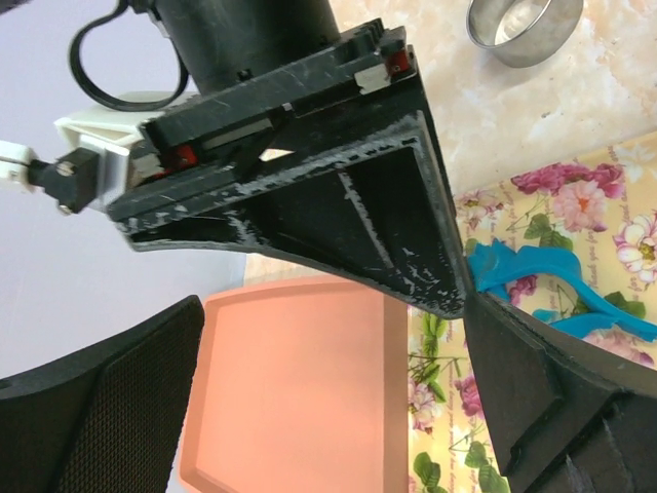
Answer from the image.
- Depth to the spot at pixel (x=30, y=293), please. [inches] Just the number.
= 18.5
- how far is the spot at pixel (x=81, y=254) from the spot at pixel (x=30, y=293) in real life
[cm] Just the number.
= 6.4
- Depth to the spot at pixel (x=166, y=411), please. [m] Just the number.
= 0.114
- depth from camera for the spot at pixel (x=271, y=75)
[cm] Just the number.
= 13.2
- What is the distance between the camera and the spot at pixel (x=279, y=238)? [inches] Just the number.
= 5.9
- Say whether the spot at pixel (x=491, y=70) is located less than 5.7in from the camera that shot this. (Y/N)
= N
